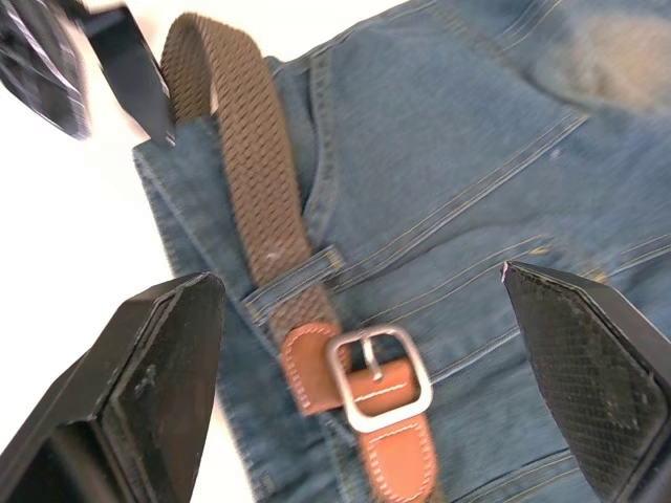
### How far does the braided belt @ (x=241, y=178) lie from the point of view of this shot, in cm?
18.5cm

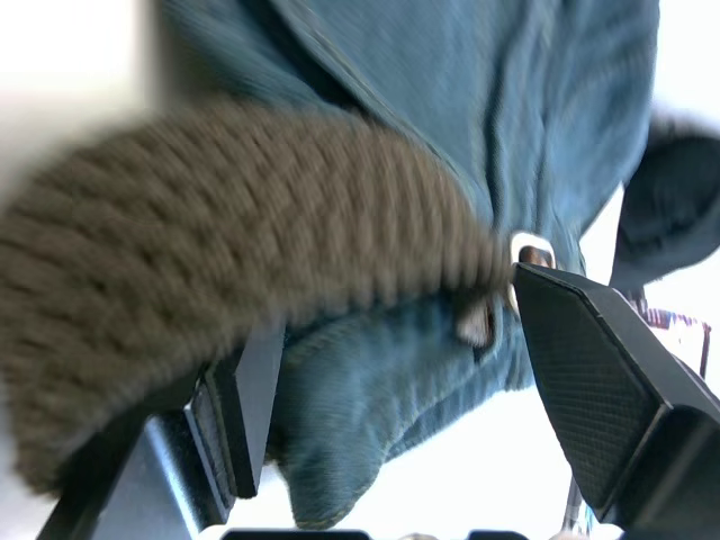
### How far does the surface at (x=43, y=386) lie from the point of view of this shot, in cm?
5.9cm

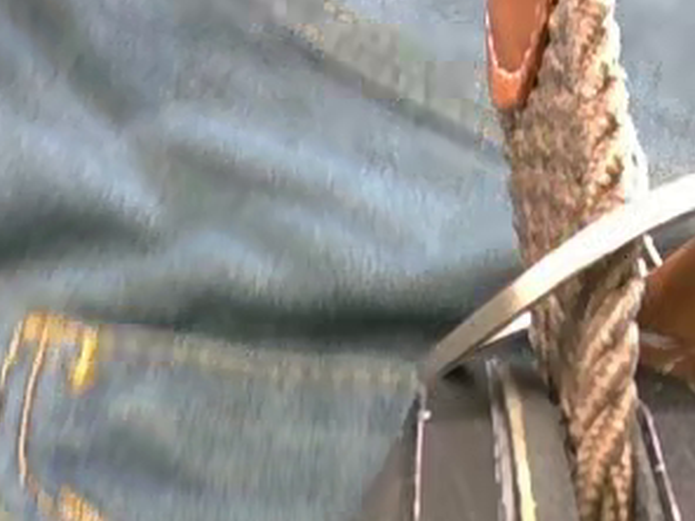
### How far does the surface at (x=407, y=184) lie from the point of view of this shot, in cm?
16.6cm

